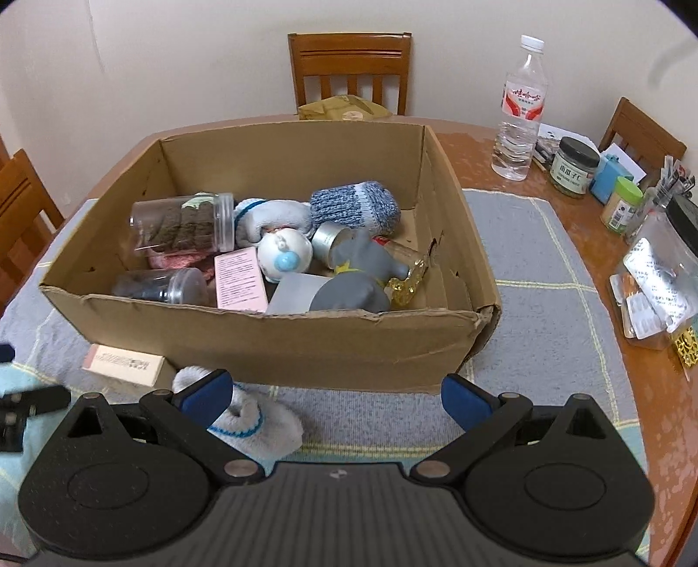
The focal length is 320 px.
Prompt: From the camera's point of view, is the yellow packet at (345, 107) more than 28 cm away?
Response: yep

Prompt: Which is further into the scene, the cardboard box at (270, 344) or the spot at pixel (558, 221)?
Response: the spot at pixel (558, 221)

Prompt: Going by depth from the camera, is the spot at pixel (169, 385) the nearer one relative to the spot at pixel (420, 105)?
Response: yep

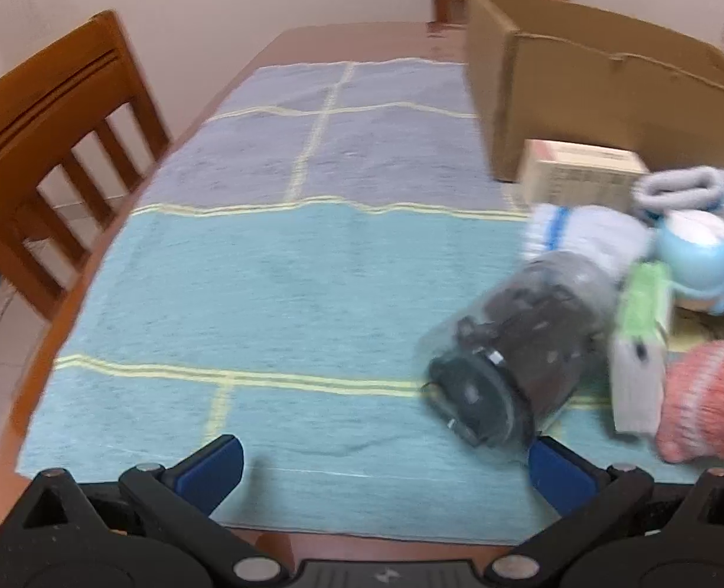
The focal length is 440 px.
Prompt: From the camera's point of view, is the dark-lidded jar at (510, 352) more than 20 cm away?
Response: nope

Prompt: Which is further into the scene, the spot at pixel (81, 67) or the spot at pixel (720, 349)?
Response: the spot at pixel (81, 67)

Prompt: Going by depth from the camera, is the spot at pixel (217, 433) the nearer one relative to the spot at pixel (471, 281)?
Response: yep

